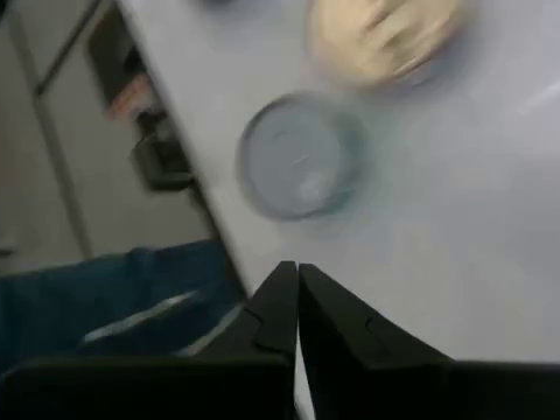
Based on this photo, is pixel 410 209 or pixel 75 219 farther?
pixel 75 219

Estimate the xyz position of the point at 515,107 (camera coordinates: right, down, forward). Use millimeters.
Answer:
(133, -58, 218)

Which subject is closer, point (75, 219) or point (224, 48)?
point (224, 48)

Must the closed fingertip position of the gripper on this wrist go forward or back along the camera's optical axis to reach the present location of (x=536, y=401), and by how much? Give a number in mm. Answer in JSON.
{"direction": "back", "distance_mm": 73}

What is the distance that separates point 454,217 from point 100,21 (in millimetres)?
2094

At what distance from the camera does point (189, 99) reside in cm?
35.6

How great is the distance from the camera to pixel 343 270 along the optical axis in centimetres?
28.2

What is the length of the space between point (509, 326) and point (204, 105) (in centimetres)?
28.8

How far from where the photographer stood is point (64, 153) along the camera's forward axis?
2122 mm

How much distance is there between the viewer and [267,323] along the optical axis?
68 mm

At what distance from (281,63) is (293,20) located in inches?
1.28

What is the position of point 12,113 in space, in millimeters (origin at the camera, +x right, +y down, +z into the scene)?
(-1821, -654, 2466)

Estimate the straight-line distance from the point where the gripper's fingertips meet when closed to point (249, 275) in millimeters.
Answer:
226

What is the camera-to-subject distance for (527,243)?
0.22 metres

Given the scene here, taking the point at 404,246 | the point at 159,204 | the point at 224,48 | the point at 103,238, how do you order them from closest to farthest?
the point at 404,246, the point at 224,48, the point at 159,204, the point at 103,238

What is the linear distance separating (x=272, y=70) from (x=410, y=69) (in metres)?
0.13

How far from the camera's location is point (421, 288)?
0.829 ft

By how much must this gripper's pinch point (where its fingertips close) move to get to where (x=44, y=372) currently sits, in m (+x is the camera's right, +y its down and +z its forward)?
(-0.027, -0.004, -0.077)

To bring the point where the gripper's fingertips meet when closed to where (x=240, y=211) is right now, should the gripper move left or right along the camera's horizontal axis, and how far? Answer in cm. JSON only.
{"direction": "left", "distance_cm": 4.0}

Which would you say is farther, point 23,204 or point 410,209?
point 23,204

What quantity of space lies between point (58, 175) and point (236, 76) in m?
2.26

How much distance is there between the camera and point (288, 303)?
0.08 meters

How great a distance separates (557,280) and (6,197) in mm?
3201

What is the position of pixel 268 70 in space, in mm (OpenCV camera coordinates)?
(-9, -113, 306)

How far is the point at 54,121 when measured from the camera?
216.3 centimetres

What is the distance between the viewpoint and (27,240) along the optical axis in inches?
97.17

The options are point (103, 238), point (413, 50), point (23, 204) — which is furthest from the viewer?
point (23, 204)
